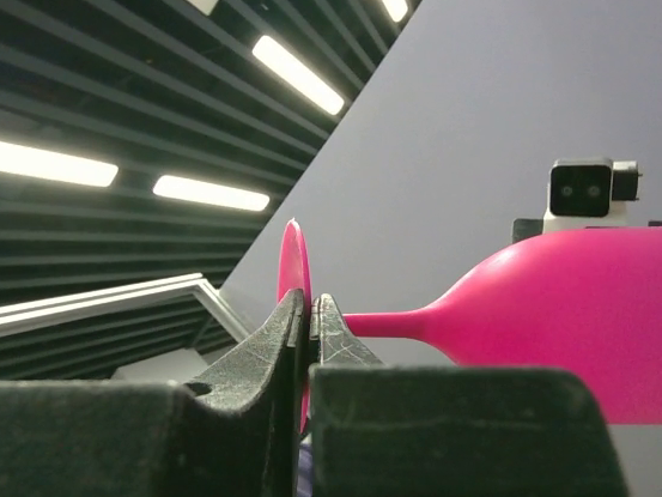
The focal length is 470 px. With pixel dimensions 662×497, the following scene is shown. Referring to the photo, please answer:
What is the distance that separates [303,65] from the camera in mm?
2739

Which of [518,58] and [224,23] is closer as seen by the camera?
[518,58]

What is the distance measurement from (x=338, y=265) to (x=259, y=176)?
251.6 centimetres

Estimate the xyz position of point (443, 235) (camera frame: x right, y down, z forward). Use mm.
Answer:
(202, -24, 847)

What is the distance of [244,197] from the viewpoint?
130.61 inches

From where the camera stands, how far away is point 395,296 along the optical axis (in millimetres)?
893

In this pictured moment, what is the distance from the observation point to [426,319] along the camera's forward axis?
6.92 inches

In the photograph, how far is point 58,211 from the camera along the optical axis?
2292 mm

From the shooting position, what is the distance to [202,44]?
2.190 meters

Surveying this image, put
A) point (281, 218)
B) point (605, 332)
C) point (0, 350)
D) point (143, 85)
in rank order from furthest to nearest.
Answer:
point (0, 350) → point (143, 85) → point (281, 218) → point (605, 332)

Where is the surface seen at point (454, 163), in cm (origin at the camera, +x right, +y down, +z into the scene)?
(21.8, -15.1, 83.3)

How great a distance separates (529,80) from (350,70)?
106.07 inches

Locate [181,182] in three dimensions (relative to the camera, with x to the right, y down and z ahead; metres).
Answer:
(-0.872, -0.384, 2.732)

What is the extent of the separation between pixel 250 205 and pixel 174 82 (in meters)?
1.334

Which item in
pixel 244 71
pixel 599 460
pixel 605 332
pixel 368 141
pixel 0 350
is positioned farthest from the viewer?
pixel 0 350

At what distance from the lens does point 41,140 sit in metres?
1.914

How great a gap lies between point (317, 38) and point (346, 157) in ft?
6.915

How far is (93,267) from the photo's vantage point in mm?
2864

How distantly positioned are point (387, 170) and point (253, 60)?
1.823m

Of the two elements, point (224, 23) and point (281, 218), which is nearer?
point (281, 218)

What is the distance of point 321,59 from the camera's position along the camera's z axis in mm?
2946

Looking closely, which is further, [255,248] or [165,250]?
[165,250]

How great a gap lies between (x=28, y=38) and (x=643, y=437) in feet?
6.752
